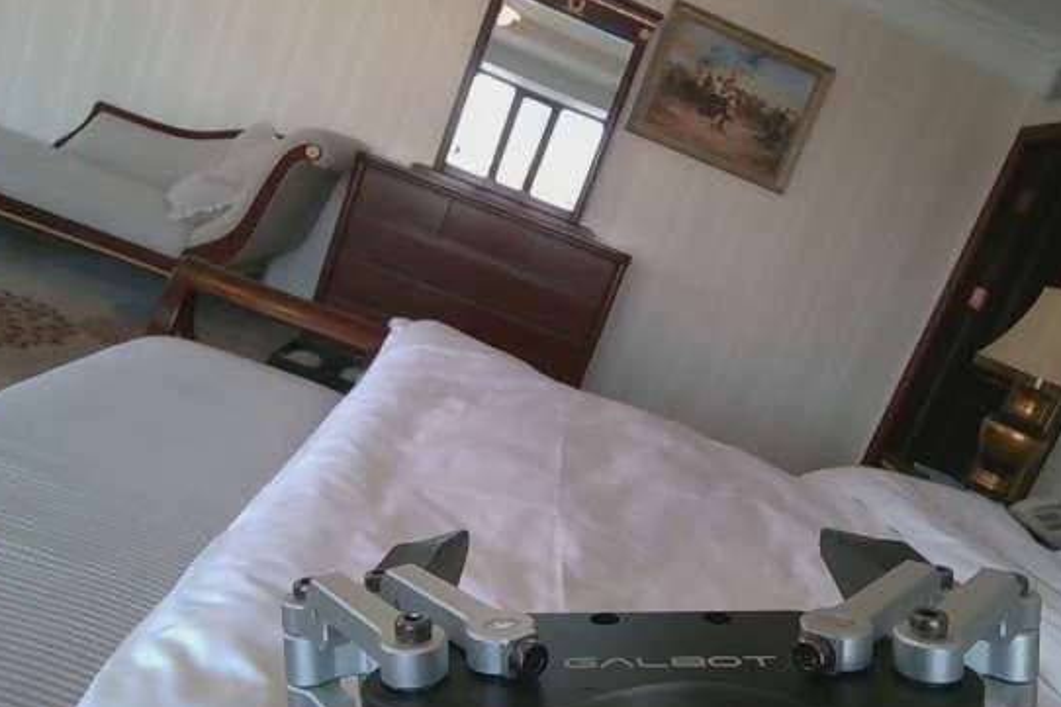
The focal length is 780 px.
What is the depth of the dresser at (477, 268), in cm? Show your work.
Physical size ≈ 112.1 cm
Edges: (336, 222), (608, 312)
Apparent size = √((608 − 336)² + (312 − 222)²) = 287 px
Distance = focal length × physical size / apparent size = 780 × 112.1 / 287 = 304.7 cm
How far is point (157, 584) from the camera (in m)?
0.843
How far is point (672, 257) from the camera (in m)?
3.601
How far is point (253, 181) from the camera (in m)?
2.733
